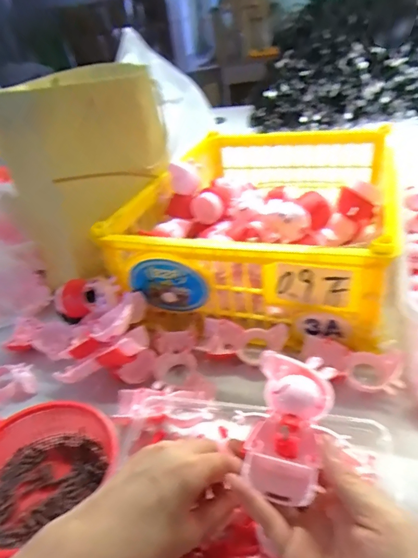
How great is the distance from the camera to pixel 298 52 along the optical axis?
133.1 centimetres

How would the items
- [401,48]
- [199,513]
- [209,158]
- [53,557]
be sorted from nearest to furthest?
[53,557]
[199,513]
[209,158]
[401,48]

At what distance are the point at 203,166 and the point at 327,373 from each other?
2.026ft

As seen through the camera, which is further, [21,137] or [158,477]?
[21,137]

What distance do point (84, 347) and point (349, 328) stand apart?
0.30 m

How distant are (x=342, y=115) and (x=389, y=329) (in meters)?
1.04

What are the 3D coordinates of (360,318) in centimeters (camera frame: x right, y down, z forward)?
(16.6, 4.3, 44.9)

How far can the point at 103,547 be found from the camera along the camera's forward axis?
255mm

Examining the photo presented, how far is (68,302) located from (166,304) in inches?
5.37

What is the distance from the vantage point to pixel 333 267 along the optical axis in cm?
42.4

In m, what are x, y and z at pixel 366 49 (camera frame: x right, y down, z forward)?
(0.469, -0.683, 1.227)

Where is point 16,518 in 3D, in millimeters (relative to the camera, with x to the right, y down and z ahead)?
(-167, 209, 359)

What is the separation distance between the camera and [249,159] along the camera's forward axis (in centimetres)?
84.6

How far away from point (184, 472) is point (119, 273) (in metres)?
0.30

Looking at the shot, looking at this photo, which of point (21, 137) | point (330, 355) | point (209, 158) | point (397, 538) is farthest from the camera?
point (209, 158)

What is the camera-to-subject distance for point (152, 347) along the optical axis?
48.1 cm

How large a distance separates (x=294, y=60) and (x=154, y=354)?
1171 millimetres

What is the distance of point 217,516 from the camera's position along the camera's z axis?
0.984 ft

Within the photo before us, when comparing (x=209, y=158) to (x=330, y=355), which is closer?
(x=330, y=355)

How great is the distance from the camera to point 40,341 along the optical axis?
1.851ft

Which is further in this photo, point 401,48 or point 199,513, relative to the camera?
point 401,48

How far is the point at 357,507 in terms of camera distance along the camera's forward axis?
0.23 metres

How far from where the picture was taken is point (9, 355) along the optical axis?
54.9 centimetres
